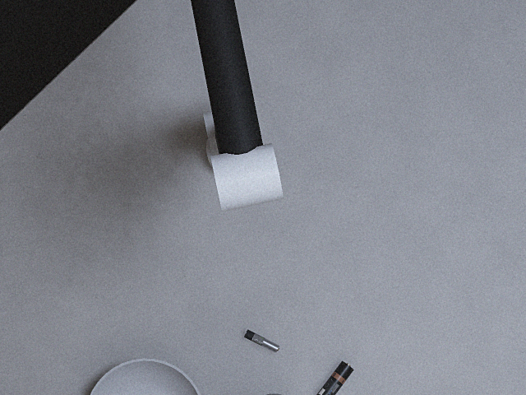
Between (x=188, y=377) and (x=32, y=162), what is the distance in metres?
0.338

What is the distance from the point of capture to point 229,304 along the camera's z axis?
1.737 meters

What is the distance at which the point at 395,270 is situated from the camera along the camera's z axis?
174.2 cm

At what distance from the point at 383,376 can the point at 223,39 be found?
58.4 centimetres

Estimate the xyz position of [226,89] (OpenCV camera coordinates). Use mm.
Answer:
(-34, -99, 1291)

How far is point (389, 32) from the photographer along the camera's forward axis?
5.870 feet

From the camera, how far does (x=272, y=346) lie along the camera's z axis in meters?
1.718

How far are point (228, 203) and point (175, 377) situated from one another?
0.483m

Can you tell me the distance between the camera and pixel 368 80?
1.780 meters

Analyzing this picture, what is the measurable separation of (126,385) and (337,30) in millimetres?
519

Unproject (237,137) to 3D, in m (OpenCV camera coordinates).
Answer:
(-0.024, -0.054, 1.277)

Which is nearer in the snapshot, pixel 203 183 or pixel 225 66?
pixel 225 66

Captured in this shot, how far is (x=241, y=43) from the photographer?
51.82 inches

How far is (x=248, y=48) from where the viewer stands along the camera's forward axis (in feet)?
5.862

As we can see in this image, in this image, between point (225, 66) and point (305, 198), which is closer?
point (225, 66)

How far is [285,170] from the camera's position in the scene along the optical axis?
176.2 centimetres

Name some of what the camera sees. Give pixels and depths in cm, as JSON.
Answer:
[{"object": "battery", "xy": [336, 379], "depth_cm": 170.3}]
